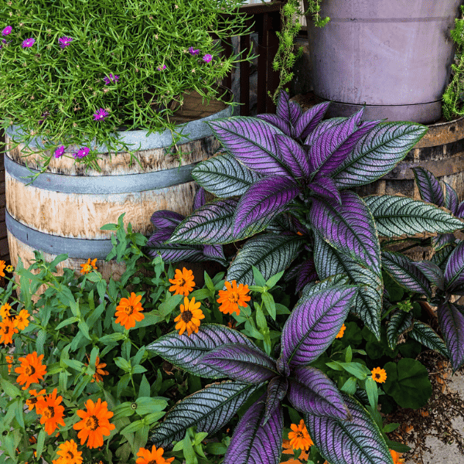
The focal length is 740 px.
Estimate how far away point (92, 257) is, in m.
1.928
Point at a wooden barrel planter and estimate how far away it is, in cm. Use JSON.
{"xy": [102, 192], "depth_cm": 186.8}
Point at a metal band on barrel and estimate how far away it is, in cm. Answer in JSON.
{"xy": [101, 180], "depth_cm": 185.5}
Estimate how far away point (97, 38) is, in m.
1.720
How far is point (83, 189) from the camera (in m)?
1.867
